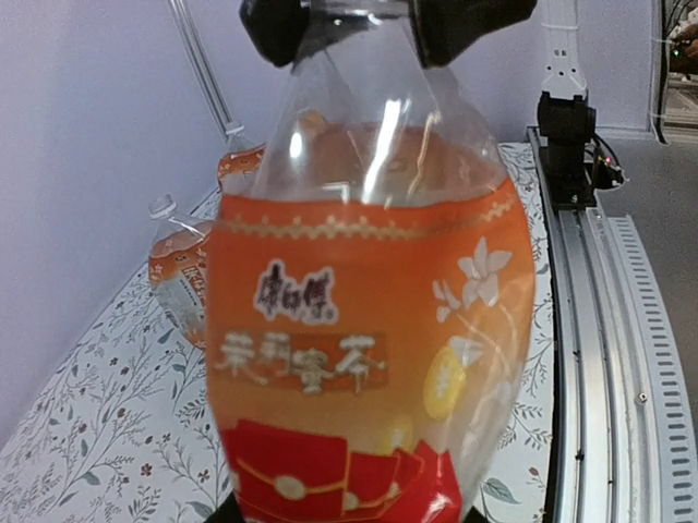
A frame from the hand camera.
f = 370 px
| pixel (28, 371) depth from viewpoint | 45.1 cm |
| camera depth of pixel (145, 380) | 42.5 cm |
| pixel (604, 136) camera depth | 59.4 cm |
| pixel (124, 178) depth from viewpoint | 65.4 cm |
